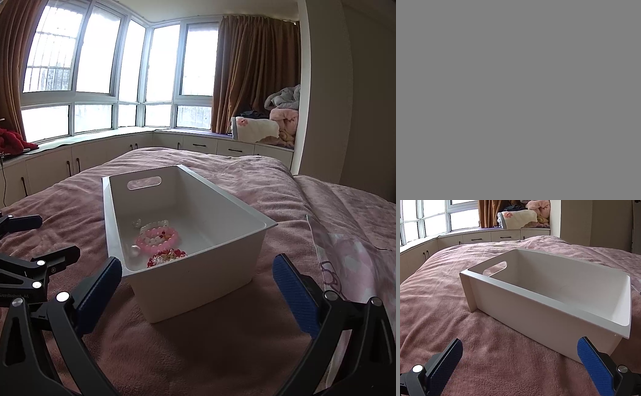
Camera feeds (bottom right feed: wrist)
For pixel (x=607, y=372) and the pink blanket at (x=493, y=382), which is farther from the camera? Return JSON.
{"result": "pink blanket at (x=493, y=382)"}
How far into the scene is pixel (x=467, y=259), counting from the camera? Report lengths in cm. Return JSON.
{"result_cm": 57.1}
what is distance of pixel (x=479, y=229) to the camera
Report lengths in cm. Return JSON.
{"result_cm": 177.8}
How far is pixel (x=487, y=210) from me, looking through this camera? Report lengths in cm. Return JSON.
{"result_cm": 178.2}
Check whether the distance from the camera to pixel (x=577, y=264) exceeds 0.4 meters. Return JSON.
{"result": false}
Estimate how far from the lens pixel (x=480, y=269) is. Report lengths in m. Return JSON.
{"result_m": 0.299}
